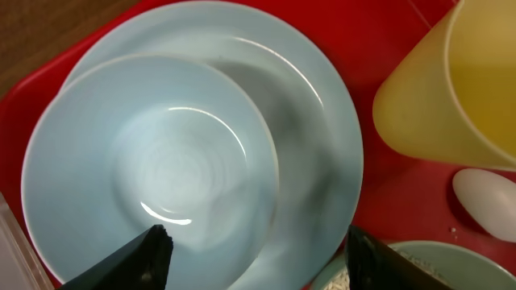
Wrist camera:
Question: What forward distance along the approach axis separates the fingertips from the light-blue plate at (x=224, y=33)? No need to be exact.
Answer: Approx. 4 inches.

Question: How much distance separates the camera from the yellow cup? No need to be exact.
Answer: Approx. 4 inches.

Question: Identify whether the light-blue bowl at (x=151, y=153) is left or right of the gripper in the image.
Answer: Left.

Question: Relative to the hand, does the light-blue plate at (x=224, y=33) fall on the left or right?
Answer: Left.

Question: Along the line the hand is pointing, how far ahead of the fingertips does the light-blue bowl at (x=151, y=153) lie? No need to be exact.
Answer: Approx. 3 inches.

